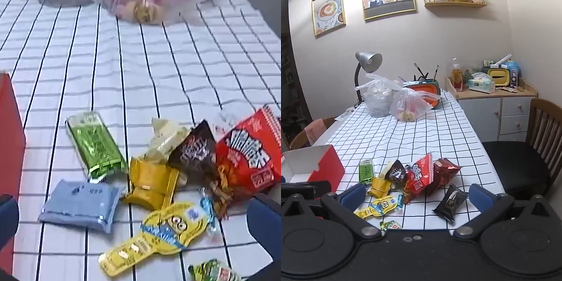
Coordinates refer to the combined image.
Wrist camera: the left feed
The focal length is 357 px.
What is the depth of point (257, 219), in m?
0.12
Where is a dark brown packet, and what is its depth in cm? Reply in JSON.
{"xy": [195, 152], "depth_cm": 38.0}
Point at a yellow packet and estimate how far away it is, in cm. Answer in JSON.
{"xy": [152, 183], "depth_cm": 38.2}
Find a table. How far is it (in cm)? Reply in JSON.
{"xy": [161, 62], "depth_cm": 61.7}
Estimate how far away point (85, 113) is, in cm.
48.1
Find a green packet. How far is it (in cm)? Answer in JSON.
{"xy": [96, 144], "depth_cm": 43.5}
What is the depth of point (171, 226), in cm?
35.4
